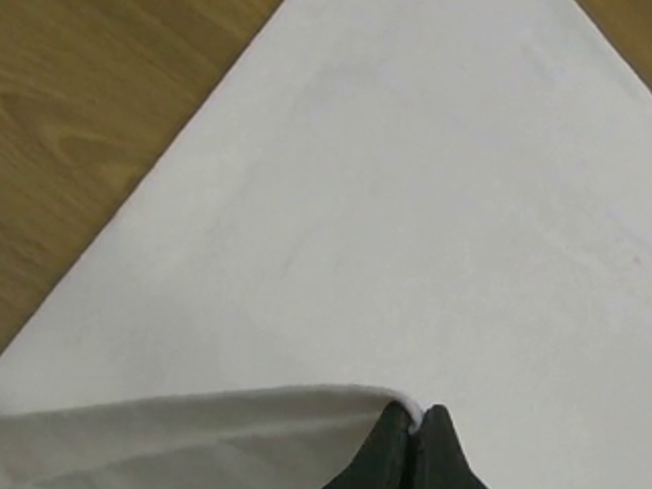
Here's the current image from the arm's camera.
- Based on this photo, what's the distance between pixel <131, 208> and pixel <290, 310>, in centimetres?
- ~7 cm
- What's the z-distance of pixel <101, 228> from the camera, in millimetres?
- ~277 mm
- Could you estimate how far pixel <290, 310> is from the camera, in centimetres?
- ~30 cm
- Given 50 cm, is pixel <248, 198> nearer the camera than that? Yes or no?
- yes
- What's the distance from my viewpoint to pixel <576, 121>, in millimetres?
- ~405 mm
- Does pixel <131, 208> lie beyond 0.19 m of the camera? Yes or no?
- yes
